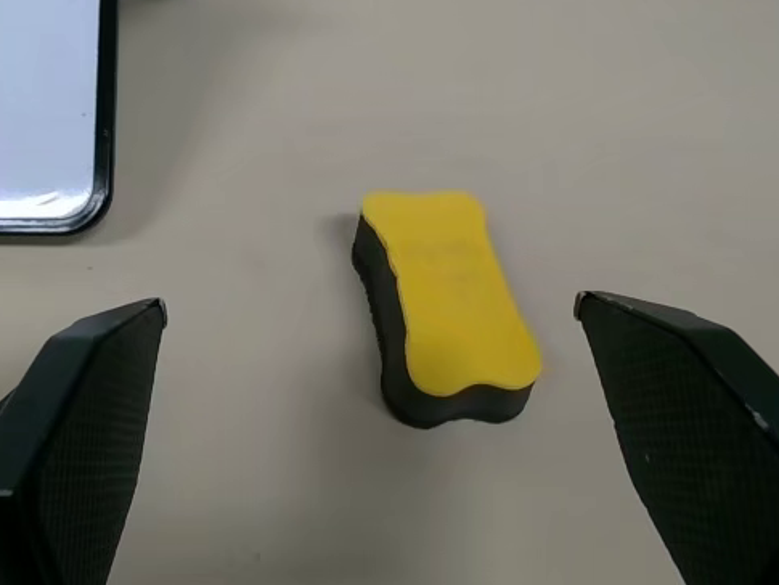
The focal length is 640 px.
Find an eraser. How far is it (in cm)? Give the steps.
Location: (448, 304)
Edges: (372, 322), (512, 291)
Size in the image = √((512 - 372)² + (322 - 291)²) = 143 px
Physical size ≈ 3.7 cm
Distance from the camera = focal length × physical size / size in the image = 640 × 3.7 / 143 = 16.6 cm
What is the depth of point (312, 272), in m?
0.190
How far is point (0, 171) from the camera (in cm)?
17.5
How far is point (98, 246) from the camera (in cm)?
18.4
